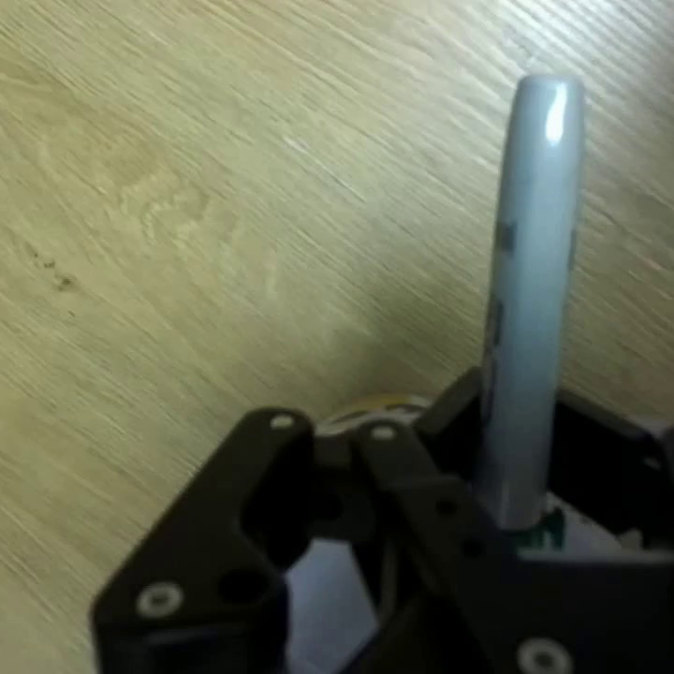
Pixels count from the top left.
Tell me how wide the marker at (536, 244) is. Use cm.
1.4 cm
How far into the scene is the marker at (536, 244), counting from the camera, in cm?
12.8 cm
